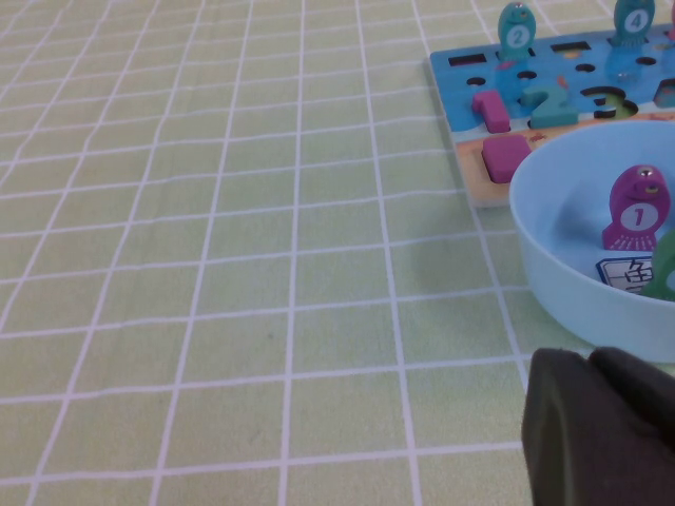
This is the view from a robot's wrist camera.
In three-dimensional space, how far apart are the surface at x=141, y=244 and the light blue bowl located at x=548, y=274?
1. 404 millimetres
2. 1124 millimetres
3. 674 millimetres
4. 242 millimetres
4
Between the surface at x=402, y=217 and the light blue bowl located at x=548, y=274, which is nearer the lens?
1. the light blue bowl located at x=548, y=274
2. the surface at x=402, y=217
1
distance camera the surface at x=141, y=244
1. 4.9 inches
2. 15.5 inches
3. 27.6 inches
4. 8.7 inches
2
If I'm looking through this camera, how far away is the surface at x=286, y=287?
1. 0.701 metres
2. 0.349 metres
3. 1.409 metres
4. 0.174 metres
2
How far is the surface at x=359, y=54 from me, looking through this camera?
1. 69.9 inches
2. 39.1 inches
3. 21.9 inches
3
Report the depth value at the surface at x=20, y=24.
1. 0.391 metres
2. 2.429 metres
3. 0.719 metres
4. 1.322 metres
3
